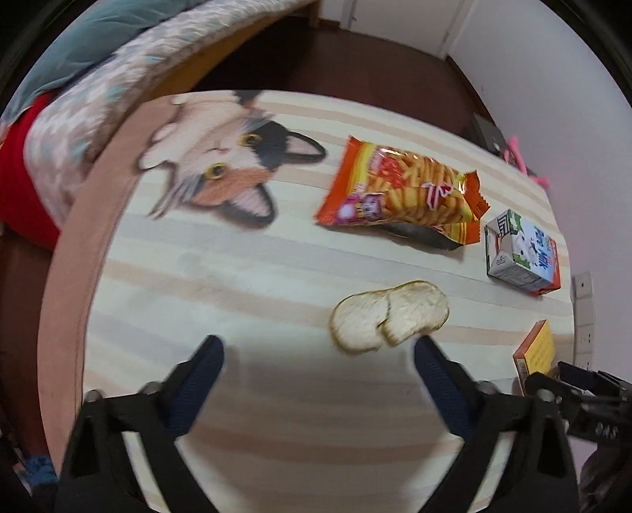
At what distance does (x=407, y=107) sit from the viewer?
2.908 ft

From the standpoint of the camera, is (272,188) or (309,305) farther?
(272,188)

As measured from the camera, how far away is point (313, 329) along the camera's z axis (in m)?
0.14

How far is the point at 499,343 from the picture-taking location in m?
0.14

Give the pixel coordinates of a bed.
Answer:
[98, 79]

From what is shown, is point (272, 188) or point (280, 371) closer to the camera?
point (280, 371)

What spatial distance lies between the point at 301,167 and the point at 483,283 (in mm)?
166

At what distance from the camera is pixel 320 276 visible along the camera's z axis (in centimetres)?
14.5

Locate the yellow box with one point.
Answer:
(535, 349)

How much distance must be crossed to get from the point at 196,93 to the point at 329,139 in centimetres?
16.5

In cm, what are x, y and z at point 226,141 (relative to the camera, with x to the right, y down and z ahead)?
(-7.4, -10.3, 16.8)

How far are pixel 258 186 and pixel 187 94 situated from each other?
171 mm

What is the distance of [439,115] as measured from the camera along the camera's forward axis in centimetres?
91.6

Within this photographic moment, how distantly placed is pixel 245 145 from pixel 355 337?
6.37 inches

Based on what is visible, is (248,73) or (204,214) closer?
(204,214)

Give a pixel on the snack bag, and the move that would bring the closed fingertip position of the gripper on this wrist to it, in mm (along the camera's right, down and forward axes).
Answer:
(402, 197), offset (50, -76, 0)

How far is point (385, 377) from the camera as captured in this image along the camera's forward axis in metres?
0.13

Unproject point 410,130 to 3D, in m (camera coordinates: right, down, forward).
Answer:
(0.092, -0.136, 0.198)

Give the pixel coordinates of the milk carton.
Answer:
[521,252]

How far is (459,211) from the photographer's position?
12.2 centimetres

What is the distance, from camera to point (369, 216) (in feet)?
0.46
